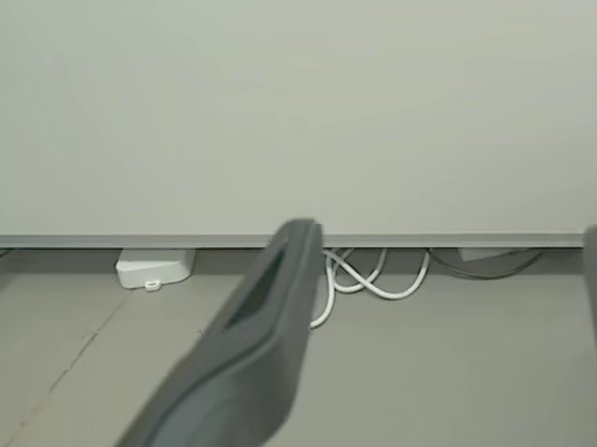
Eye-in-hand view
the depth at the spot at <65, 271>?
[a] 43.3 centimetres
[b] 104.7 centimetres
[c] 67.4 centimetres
[b]
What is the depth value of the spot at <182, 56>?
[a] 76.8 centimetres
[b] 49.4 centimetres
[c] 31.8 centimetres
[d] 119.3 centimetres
[a]
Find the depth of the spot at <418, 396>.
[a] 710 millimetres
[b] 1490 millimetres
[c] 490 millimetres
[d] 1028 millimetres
[a]
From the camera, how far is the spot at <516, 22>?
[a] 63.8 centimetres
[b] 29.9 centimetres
[a]
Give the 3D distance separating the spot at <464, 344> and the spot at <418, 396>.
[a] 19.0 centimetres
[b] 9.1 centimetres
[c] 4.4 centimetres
[b]
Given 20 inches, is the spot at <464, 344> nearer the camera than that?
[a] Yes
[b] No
[b]
